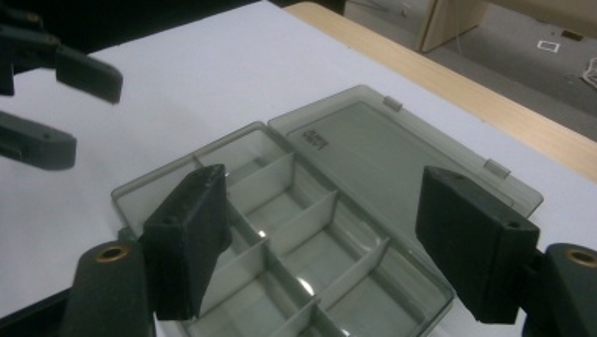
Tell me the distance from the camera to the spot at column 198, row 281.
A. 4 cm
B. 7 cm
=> B
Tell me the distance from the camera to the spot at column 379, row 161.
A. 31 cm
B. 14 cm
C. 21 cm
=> A
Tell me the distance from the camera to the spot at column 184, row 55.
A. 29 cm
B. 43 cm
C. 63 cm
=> B
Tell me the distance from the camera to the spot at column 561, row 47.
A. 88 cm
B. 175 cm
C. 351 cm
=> B
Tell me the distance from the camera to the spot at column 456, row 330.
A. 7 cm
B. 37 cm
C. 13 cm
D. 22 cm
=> D
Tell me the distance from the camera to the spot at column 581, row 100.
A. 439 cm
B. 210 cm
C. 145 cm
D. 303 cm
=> C
